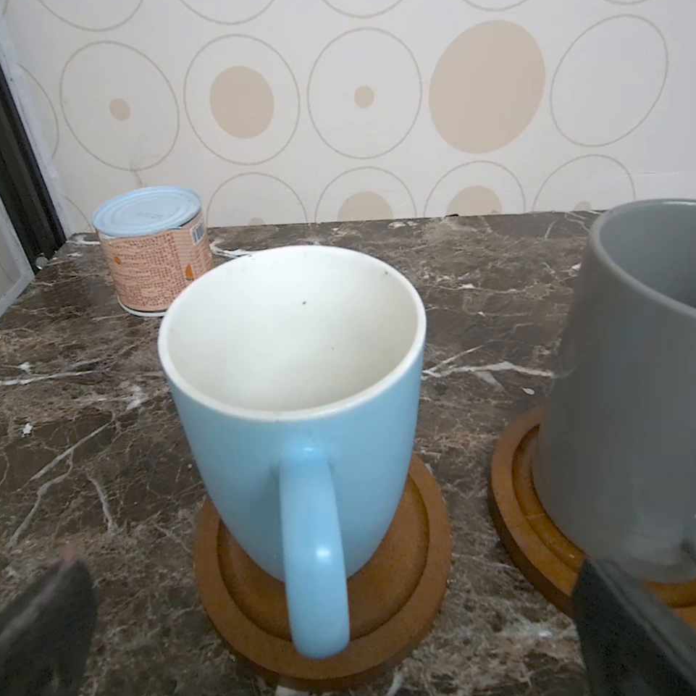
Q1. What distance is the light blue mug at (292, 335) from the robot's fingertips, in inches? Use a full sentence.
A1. Right now, the light blue mug at (292, 335) is 4.4 inches from the gripper tips.

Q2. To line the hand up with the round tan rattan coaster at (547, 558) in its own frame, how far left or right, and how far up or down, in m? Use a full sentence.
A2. The sideways and vertical offset from the gripper's axis to the round tan rattan coaster at (547, 558) is 0.085 meters right and 0.082 meters down.

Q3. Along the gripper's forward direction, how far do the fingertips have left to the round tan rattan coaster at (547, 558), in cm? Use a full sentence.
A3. Measured along the approach axis, the fingertips are short of the round tan rattan coaster at (547, 558) by 6.9 centimeters.

